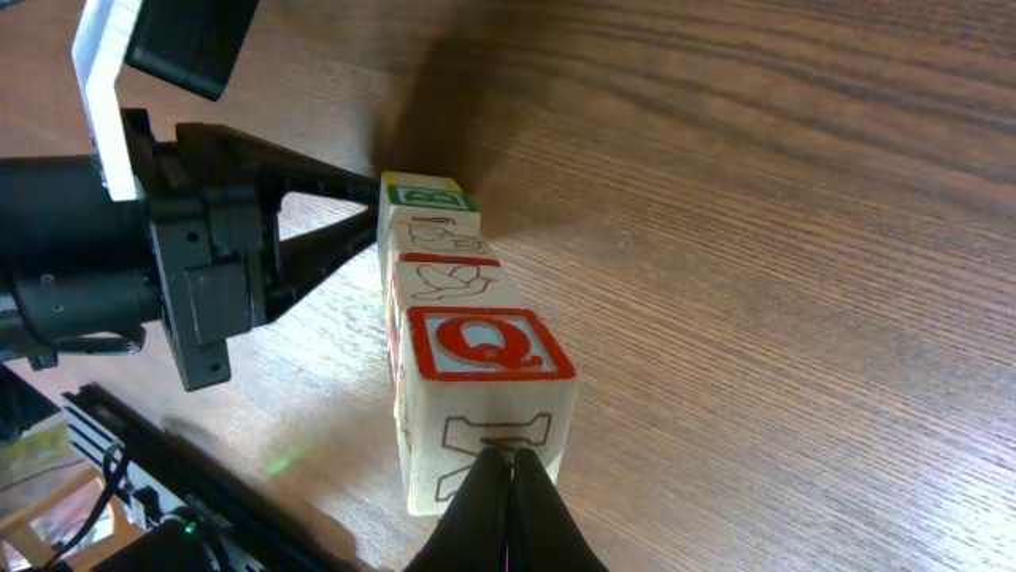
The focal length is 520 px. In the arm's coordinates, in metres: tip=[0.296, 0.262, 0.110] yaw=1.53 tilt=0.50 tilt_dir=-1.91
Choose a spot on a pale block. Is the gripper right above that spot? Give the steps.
Pale block: pixel (484, 374)
Where the gripper would land: (649, 301)
Gap right in the image ≈ -0.003 m
Gap up in the image ≈ 0.020 m, ignoring height (the point only appears below the landing spot because of the viewpoint)
Image right, in the arm's axes = (cos(yaw), sin(yaw)) = (cos(1.53), sin(1.53)) = (0.041, 0.999)
Image up, in the arm's axes = (-sin(yaw), cos(yaw)) = (-0.999, 0.041)
Move = gap right × image right + gap up × image up = -0.003 × (0.041, 0.999) + 0.020 × (-0.999, 0.041) = (-0.020, -0.002) m
Target = tip + move = (0.296, 0.262) + (-0.020, -0.002) = (0.276, 0.260) m
Distance to move = √((-0.020)² + (-0.002)²) = 0.02010 m
Lined up (within 0.02 m)? 0.02010 ≥ 0.02, so no
